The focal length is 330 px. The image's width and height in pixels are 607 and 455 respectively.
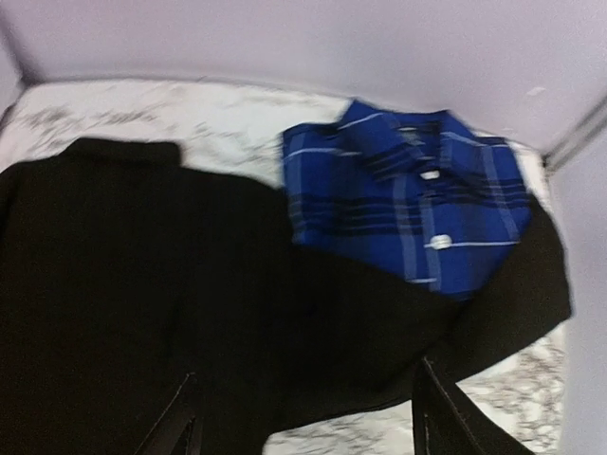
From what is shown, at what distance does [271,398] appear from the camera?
242 millimetres

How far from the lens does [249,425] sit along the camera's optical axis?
9.22 inches

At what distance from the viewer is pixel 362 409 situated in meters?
0.248

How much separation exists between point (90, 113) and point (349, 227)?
14.43 inches

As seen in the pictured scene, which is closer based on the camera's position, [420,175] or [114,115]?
[420,175]

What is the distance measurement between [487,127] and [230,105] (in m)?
0.351

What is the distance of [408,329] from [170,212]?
0.247 metres

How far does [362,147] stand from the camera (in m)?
0.303

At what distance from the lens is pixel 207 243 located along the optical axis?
0.971 ft

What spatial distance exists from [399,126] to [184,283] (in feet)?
0.884

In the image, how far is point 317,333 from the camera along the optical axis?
257 mm

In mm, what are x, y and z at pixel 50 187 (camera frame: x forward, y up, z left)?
(309, 44, 289)

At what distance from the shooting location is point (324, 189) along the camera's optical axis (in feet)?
0.952

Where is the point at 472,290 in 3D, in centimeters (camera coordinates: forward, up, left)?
(26.4, -6.0, -16.1)

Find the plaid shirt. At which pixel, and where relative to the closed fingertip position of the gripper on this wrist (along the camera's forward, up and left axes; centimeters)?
(408,199), offset (20.3, 7.6, -10.5)

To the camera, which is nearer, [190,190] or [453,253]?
[453,253]

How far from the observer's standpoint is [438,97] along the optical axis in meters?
0.371

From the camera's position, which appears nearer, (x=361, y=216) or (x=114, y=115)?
(x=361, y=216)
